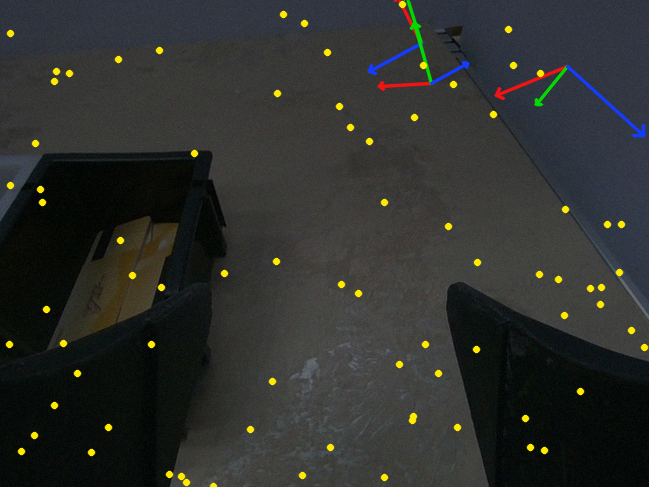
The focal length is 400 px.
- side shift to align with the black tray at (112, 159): 15.3cm left.
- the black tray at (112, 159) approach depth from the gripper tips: 14.2cm.
